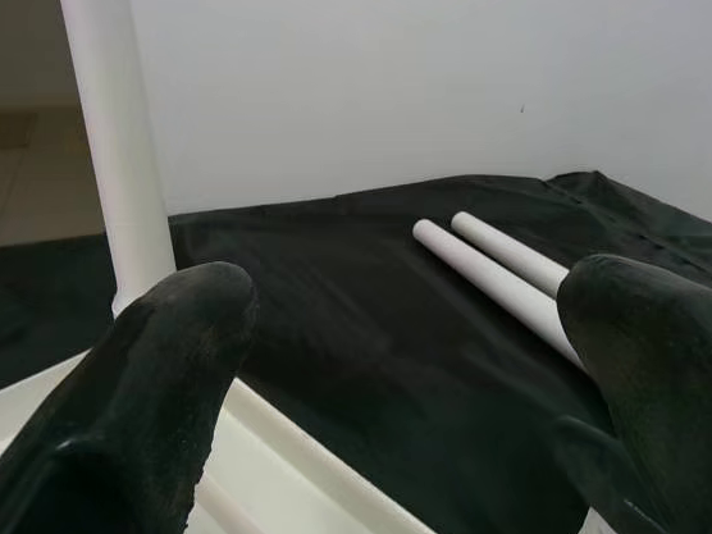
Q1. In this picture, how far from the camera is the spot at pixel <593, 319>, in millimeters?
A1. I'd say 88mm.

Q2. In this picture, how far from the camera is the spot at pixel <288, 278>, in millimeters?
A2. I'd say 490mm.

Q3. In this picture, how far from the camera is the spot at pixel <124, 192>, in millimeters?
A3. I'd say 280mm.

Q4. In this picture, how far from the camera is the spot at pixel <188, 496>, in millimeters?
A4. I'd say 76mm.

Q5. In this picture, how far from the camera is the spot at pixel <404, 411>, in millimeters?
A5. I'd say 356mm.

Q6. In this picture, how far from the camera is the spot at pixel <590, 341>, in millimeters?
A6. I'd say 90mm.

